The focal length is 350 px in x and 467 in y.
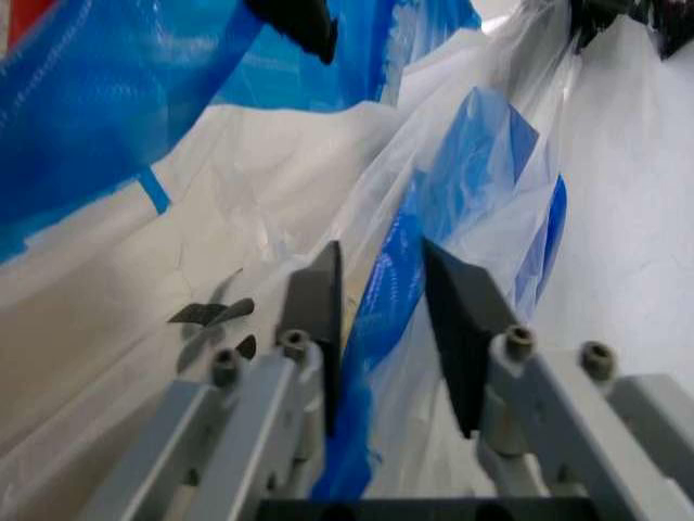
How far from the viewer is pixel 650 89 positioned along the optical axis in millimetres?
239

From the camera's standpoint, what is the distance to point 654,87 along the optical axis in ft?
0.78

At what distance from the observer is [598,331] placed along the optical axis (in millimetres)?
263

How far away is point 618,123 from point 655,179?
0.125ft

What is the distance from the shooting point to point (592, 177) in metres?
0.26

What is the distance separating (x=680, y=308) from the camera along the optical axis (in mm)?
238

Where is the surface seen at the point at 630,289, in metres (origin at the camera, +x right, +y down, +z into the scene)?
(0.209, 0.016, 0.251)

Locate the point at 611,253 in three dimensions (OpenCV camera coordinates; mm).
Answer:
(198, -3, 256)

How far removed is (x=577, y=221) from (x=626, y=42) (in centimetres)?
9.7

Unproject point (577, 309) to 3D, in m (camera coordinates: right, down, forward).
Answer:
(0.182, 0.029, 0.269)

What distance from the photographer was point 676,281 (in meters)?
0.24

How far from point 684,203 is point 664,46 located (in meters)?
0.08

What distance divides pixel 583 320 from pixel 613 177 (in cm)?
8.2

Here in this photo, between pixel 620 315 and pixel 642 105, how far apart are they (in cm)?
11.2

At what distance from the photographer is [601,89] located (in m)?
0.25

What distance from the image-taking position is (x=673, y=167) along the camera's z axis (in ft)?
0.77

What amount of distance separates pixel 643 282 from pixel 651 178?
55 mm

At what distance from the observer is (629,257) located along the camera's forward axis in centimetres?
25.1
